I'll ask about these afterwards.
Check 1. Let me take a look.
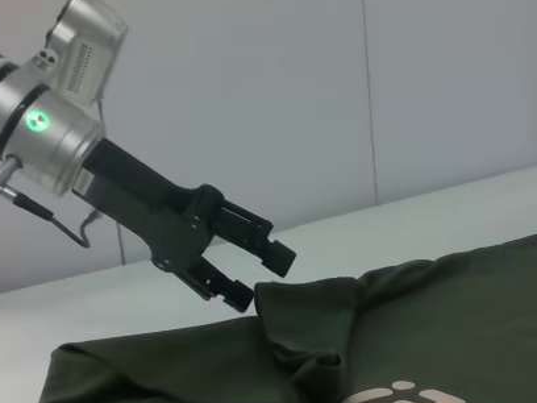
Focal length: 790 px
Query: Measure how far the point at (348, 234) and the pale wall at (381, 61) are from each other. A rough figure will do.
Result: 298 mm
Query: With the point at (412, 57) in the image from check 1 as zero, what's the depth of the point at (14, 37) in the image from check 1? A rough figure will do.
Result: -285 mm
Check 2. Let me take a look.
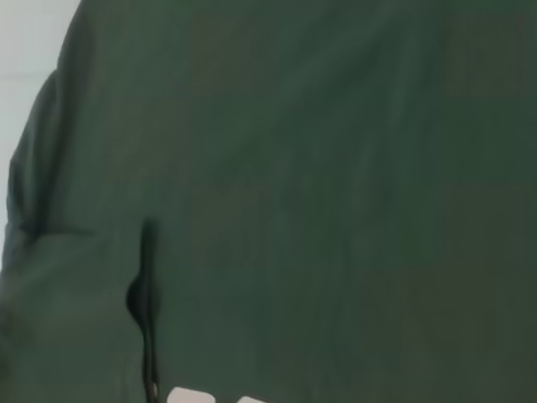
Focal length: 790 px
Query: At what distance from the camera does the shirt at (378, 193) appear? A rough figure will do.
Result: 368 mm
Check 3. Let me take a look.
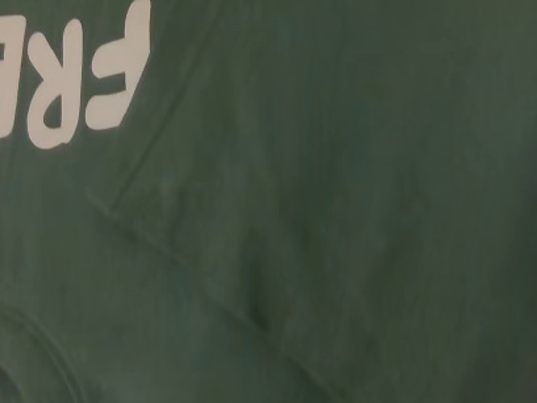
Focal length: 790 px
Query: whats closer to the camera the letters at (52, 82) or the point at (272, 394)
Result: the point at (272, 394)
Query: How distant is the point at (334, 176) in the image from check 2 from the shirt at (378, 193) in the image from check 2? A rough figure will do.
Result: 27 mm
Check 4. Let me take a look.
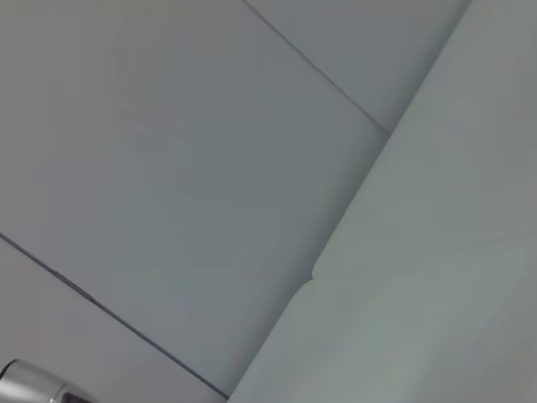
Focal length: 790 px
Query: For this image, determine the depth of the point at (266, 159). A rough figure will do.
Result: 926 mm
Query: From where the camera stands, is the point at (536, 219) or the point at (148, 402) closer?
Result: the point at (536, 219)
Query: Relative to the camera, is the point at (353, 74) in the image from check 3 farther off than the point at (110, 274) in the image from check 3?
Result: no
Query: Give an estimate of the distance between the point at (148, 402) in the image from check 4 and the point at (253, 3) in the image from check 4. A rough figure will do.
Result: 472 mm
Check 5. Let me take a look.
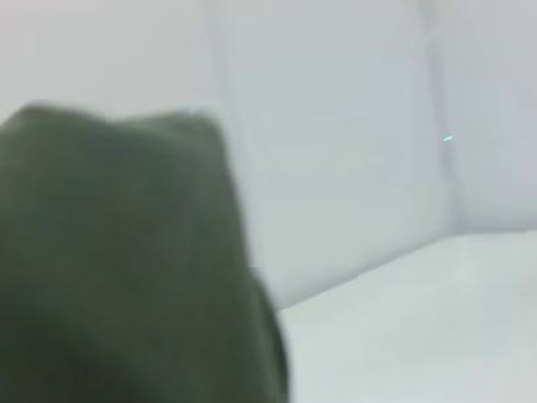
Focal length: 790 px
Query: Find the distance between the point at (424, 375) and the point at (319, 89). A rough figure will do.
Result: 529 mm
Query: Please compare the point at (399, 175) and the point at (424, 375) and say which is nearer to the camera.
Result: the point at (424, 375)
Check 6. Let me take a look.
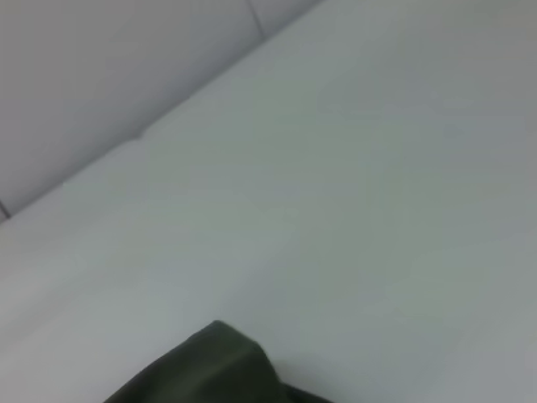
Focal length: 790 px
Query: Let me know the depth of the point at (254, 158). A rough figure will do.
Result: 685 mm
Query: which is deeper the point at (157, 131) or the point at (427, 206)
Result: the point at (157, 131)
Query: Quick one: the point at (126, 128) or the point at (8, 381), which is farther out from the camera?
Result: the point at (126, 128)
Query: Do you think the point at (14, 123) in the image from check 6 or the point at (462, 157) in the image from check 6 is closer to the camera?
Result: the point at (462, 157) in the image from check 6
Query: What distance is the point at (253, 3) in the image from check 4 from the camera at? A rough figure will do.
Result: 954 mm
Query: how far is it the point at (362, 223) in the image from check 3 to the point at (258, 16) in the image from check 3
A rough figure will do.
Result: 81 mm
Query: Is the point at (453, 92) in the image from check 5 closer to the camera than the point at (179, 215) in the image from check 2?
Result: no
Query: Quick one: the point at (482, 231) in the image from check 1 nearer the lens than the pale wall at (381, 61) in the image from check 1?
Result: yes
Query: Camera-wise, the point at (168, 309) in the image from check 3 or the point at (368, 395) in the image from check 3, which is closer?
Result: the point at (368, 395) in the image from check 3
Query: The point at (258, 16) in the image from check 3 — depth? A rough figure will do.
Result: 264 mm
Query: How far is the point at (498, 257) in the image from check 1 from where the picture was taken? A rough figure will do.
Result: 733 mm
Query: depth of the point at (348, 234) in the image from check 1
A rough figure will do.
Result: 931 mm
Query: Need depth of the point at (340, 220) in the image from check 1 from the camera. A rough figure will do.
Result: 1018 mm
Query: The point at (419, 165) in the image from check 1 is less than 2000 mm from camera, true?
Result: yes
